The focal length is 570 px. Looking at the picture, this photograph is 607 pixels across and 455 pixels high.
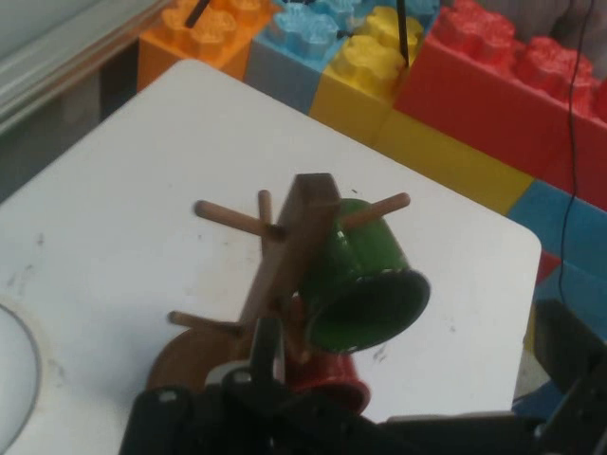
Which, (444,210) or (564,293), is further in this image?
(564,293)

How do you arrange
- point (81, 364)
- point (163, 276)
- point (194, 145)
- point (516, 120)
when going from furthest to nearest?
point (516, 120) → point (194, 145) → point (163, 276) → point (81, 364)

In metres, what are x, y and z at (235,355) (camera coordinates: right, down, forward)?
(-0.054, 0.103, 0.456)

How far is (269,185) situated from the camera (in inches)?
29.25

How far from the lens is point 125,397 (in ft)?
1.747

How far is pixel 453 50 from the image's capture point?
0.983m

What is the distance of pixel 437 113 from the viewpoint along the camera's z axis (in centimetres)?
105.9

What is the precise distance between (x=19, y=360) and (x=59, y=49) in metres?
0.535

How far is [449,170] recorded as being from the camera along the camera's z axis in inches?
44.51

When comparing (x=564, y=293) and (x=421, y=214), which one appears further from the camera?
(x=564, y=293)

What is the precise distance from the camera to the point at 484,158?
108.4 cm

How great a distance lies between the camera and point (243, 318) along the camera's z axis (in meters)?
0.435

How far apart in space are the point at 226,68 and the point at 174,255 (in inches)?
20.62

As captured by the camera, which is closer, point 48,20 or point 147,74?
point 48,20

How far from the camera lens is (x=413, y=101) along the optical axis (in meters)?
1.062

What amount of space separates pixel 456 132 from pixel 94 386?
0.788 metres

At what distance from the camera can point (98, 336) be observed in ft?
1.836

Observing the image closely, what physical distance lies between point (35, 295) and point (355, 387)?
32.7cm

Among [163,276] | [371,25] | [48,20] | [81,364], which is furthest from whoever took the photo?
[371,25]

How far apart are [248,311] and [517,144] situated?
77.8 centimetres

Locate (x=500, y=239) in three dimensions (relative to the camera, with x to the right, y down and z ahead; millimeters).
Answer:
(271, 17, 797)

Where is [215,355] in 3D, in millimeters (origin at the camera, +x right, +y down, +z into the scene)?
(-85, 125, 556)

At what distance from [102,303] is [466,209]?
50.3 cm
